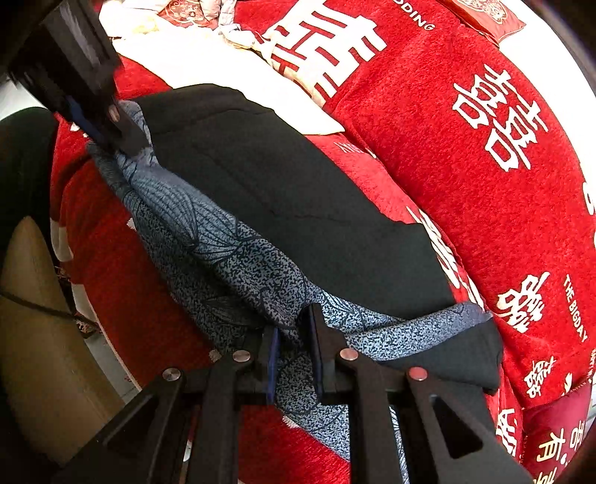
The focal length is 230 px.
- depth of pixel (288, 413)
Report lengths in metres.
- 0.107 m.
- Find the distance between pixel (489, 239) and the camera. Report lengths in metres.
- 0.359 m.
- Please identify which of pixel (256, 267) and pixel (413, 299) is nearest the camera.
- Pixel (256, 267).
